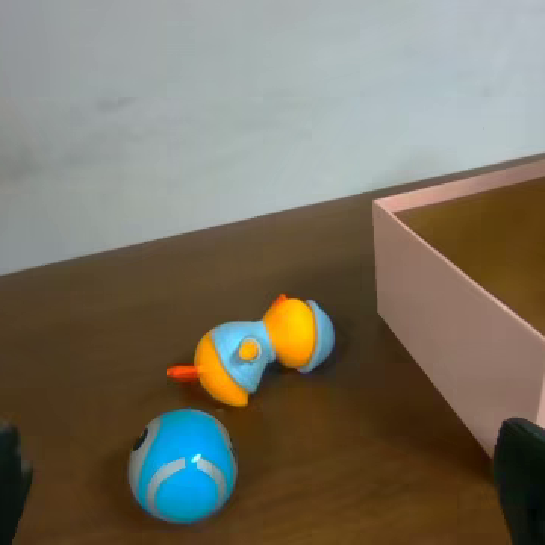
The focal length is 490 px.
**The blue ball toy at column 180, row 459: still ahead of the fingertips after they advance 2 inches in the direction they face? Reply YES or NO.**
YES

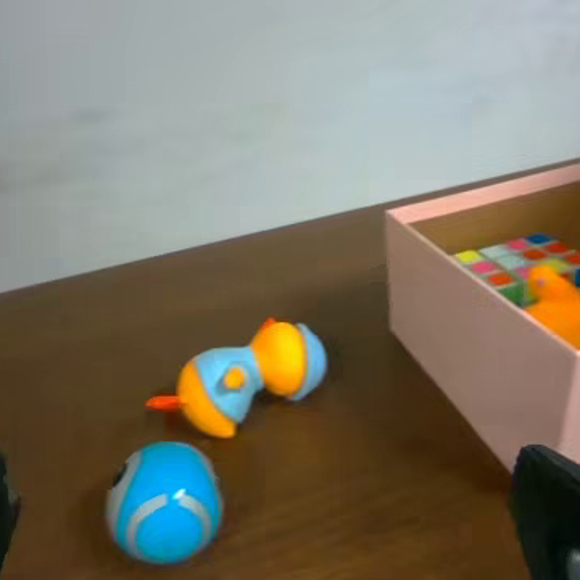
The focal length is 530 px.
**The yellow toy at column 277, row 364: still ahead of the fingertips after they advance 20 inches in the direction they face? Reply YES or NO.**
NO

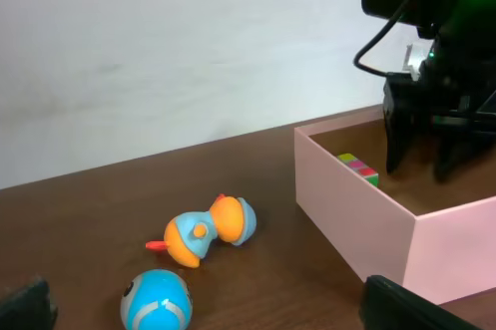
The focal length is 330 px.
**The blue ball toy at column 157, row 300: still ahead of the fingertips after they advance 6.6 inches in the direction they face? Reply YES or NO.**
NO

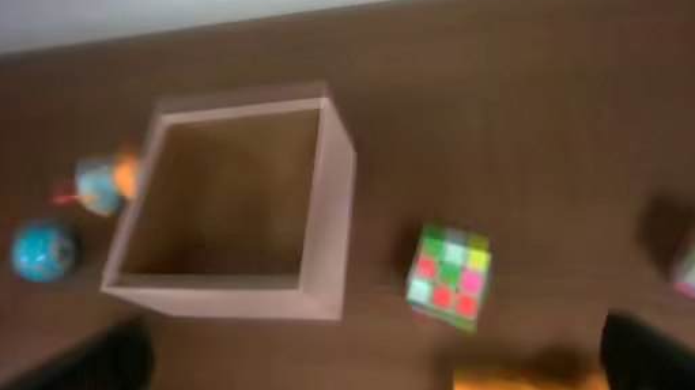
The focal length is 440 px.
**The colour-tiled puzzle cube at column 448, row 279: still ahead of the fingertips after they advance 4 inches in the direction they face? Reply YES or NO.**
YES

